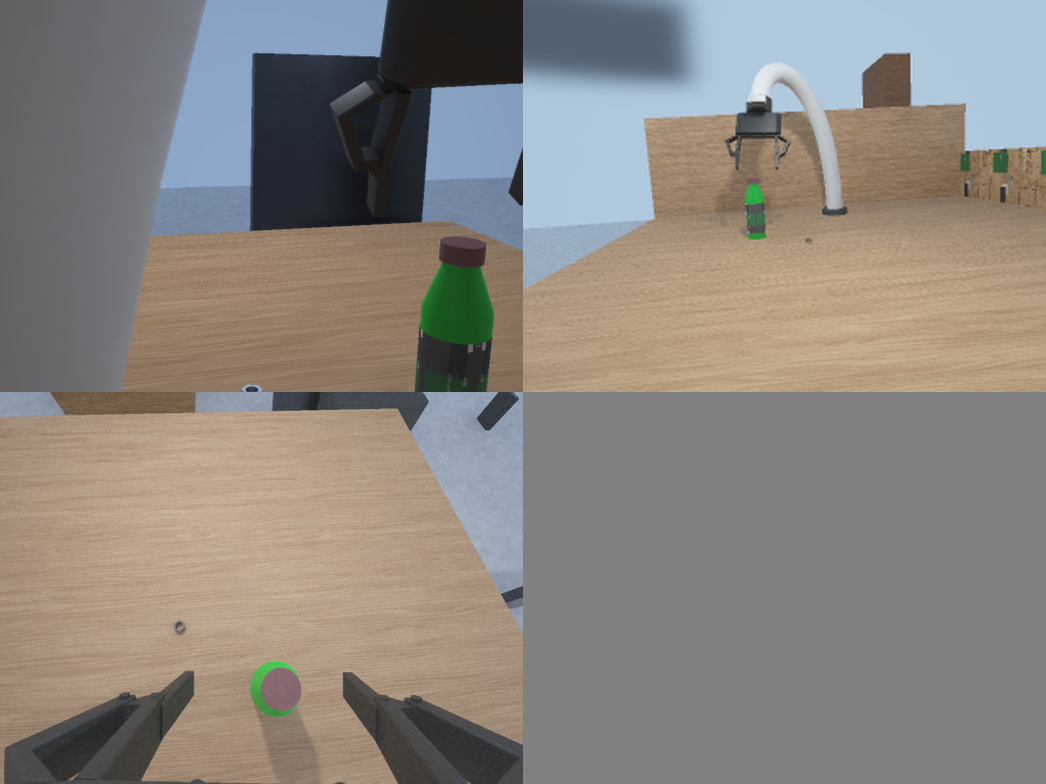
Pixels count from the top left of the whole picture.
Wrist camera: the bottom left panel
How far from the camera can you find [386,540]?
420 mm

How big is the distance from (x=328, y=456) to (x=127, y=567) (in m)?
0.476

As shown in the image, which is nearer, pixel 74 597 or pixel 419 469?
pixel 74 597

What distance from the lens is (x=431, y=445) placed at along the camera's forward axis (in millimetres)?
1559

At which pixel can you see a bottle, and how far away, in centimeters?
[275,688], 16.9 centimeters

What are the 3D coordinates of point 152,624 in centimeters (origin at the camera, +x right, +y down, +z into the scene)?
(-16.5, 5.6, 34.2)

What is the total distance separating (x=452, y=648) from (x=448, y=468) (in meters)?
1.705

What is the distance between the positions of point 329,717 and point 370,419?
0.682 meters

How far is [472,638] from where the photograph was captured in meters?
0.351

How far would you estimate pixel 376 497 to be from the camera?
46.3cm

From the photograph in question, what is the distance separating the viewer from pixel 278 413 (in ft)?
1.845

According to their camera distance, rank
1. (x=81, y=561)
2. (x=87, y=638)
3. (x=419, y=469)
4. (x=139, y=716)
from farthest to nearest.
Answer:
1. (x=419, y=469)
2. (x=81, y=561)
3. (x=87, y=638)
4. (x=139, y=716)

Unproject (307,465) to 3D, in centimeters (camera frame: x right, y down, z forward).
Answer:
(10.0, -26.8, 49.2)

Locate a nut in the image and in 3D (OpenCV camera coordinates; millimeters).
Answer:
[177, 624], at (-127, 55, 337)

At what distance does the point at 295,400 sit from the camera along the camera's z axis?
1.297 meters

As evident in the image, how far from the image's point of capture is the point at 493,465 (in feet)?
4.926

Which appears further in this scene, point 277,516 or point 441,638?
point 277,516

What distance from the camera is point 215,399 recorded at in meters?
1.684

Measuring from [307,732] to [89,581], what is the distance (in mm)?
401
